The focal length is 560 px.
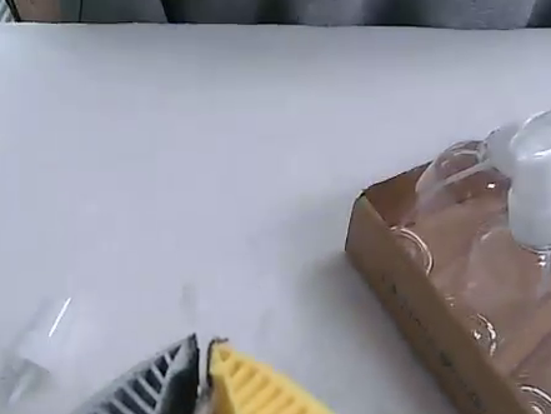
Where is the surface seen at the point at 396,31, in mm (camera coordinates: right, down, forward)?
(92, -134, 447)

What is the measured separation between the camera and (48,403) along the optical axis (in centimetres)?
27.4

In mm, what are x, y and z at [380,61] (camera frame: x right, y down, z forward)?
(77, -106, 427)

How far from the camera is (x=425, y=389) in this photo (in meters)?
0.285

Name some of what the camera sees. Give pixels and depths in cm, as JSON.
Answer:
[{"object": "box", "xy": [436, 352], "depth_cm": 27.9}]

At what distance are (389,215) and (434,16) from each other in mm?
233

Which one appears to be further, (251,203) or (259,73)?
(259,73)

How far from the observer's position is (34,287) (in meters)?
0.311

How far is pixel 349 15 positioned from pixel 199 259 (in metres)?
0.256

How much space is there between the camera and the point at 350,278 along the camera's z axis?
320mm

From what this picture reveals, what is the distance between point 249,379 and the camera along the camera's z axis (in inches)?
4.34

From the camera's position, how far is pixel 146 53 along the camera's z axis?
42.7 centimetres

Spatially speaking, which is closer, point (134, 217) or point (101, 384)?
point (101, 384)

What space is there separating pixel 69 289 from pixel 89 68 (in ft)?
0.604

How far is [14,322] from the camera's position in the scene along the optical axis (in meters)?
0.299

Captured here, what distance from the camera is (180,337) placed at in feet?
0.971

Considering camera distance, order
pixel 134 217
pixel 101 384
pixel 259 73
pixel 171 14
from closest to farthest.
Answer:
pixel 101 384 < pixel 134 217 < pixel 259 73 < pixel 171 14

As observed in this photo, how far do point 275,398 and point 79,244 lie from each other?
25.2cm
